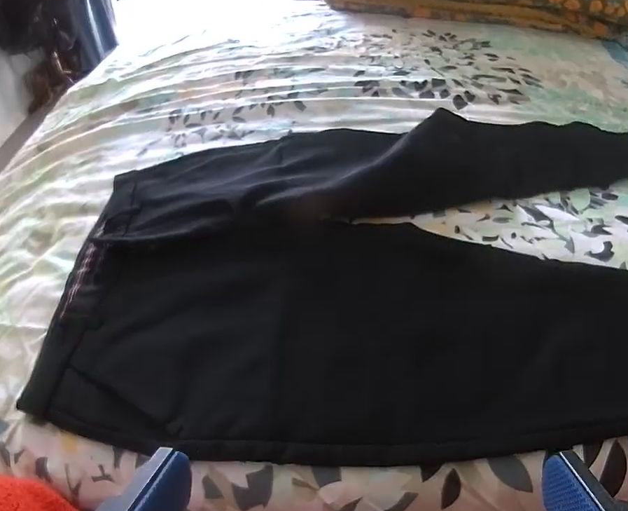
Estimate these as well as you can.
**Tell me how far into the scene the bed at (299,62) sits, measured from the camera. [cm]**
Estimated at 80.2 cm.

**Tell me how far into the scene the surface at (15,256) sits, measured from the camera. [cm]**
Estimated at 49.2 cm.

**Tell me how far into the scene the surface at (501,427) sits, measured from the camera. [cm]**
Estimated at 26.9 cm.

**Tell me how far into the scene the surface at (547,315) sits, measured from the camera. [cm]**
Estimated at 33.4 cm.

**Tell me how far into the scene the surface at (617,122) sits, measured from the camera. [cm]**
Estimated at 63.4 cm.

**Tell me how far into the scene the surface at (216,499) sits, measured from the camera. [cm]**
Estimated at 25.9 cm.

